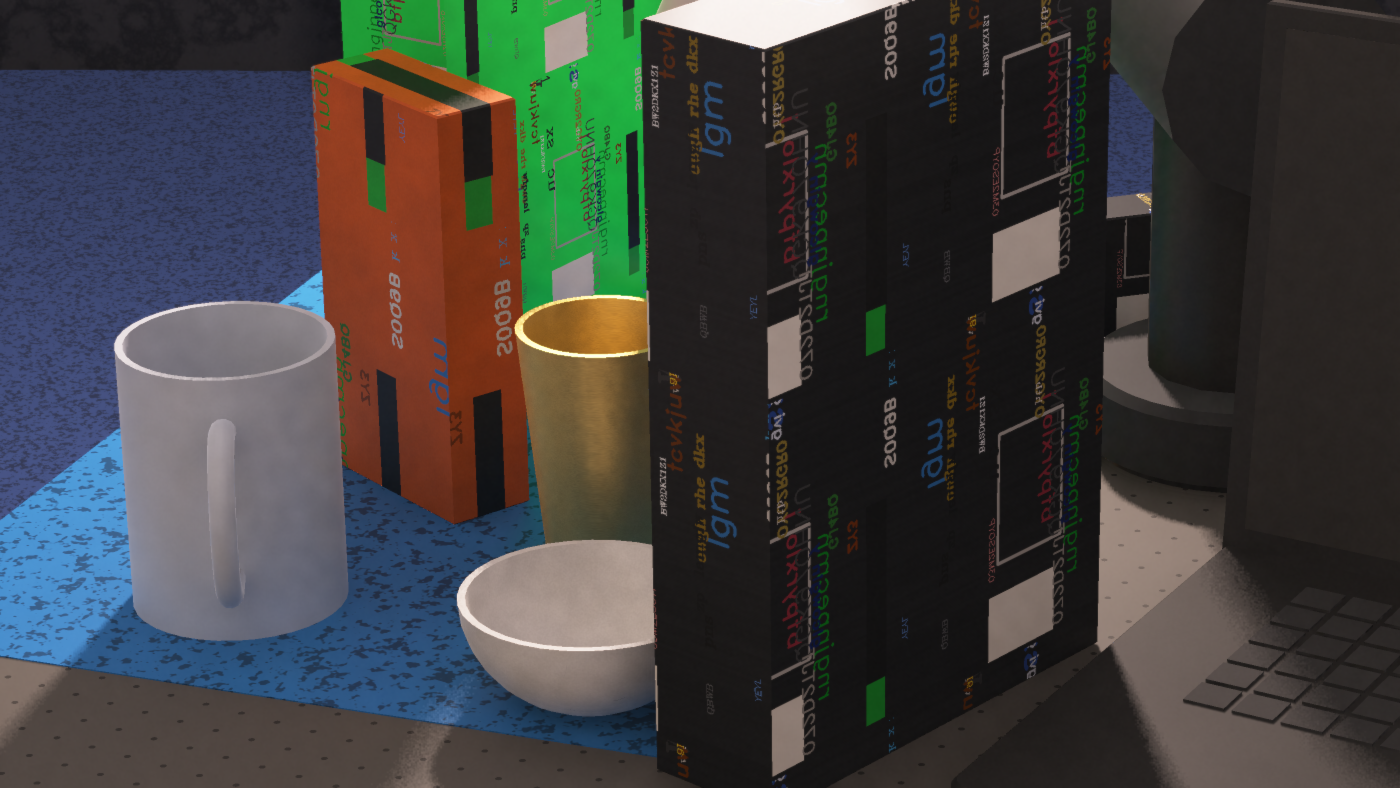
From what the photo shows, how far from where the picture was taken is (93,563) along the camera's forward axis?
1.648m

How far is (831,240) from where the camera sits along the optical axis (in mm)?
1385

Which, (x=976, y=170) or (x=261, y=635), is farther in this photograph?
(x=261, y=635)

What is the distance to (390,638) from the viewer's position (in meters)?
1.579

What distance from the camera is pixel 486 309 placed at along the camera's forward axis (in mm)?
1655

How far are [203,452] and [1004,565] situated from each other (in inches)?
11.92

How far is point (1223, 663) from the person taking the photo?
1.518 meters

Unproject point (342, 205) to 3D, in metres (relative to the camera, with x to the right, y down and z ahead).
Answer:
(-0.146, -0.077, 1.684)

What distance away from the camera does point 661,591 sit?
1445mm

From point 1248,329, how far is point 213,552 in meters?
0.405

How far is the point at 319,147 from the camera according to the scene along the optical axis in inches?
66.42

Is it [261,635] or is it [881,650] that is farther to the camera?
[261,635]

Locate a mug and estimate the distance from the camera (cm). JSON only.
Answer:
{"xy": [232, 469], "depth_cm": 152.4}

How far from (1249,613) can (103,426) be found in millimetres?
2240

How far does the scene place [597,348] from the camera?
1640 millimetres

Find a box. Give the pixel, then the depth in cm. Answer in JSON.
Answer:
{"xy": [423, 280], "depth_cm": 164.9}

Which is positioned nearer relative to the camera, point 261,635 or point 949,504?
point 949,504

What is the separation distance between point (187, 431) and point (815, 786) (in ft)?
0.918

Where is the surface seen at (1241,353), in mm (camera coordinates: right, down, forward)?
(209, -16, 1597)
